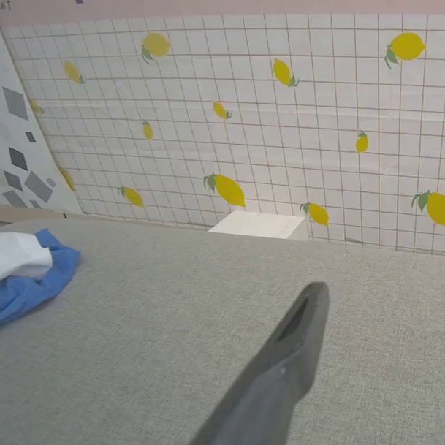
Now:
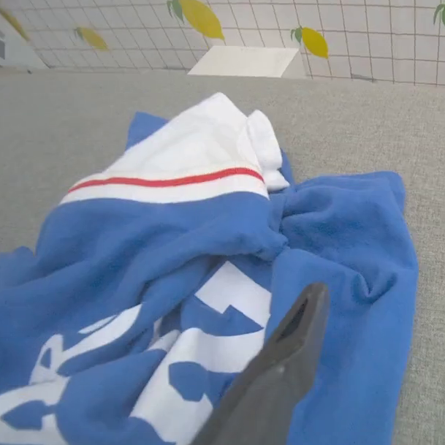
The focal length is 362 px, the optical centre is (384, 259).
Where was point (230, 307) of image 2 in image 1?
hidden
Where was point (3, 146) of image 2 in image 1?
[77, 272]
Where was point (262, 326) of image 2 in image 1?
hidden
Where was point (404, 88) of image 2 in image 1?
[389, 251]
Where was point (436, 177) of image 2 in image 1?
[411, 312]
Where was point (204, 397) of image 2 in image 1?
out of view
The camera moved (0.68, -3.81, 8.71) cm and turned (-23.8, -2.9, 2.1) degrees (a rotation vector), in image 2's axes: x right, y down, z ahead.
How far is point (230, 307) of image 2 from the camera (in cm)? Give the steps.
Match in image 1: hidden, so can't triangulate
Depth by eye ≈ 17.1 cm
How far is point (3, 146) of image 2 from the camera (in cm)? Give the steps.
Match in image 1: (77, 272)
Lens distortion: too large to triangulate
Depth by eye ≈ 29.6 cm
